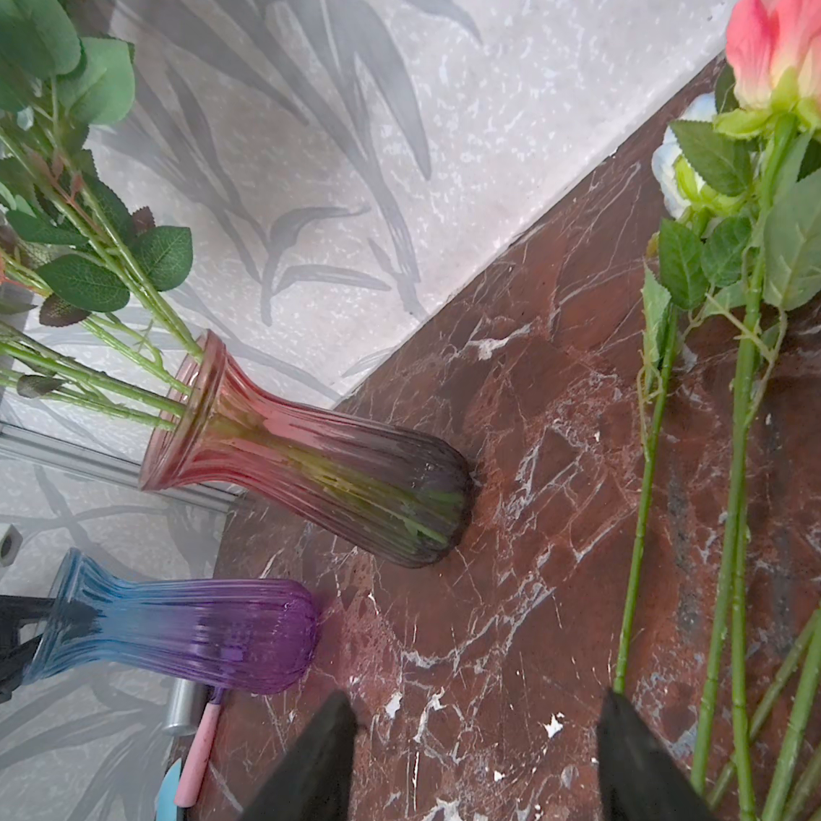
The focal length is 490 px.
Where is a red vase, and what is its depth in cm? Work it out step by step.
Position in the image: (372, 480)
Edge pixels: (184, 413), (463, 530)
Apparent size = sqrt((463 - 184)^2 + (530 - 413)^2) = 303 px
Physical size ≈ 21.0 cm
Depth = focal length * physical size / apparent size = 490 * 21.0 / 303 = 34.0 cm
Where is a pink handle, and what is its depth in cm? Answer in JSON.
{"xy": [199, 757], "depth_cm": 59.5}
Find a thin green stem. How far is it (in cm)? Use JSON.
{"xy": [671, 347], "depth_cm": 28.8}
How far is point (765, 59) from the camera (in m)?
0.23
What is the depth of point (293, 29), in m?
0.39
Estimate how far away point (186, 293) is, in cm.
58.4
